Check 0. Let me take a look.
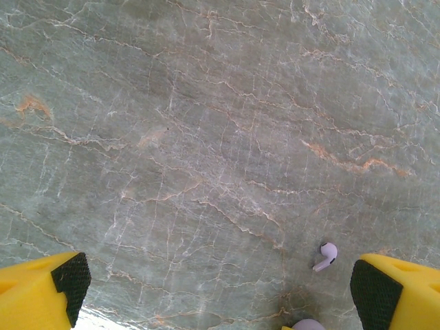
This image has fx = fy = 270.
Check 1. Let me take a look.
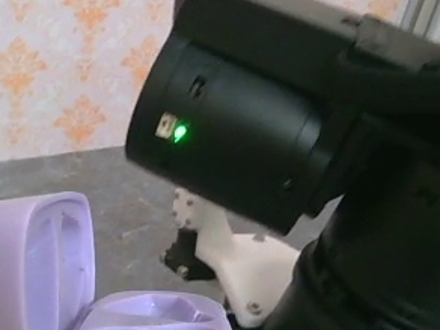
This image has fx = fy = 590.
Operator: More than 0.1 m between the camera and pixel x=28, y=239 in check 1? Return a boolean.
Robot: False
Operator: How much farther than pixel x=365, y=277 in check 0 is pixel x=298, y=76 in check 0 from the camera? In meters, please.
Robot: Approximately 0.169 m.
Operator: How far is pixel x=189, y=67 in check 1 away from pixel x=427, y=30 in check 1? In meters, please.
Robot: Roughly 0.744 m in a straight line.
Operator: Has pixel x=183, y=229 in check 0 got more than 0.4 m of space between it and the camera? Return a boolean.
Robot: False
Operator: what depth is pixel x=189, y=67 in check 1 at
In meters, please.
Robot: 0.173 m, roughly.
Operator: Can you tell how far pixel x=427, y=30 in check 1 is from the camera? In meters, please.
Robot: Depth: 0.843 m.
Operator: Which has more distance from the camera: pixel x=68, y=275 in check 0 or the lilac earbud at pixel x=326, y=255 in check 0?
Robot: The lilac earbud at pixel x=326, y=255 in check 0 is further.
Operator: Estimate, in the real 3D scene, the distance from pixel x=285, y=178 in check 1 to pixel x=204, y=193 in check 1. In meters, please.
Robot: Looks like 0.027 m.
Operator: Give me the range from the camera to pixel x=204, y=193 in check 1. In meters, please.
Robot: Close to 0.185 m.
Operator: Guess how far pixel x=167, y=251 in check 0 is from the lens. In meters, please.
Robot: 0.213 m.
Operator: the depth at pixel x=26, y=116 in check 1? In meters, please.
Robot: It's roughly 0.570 m from the lens.
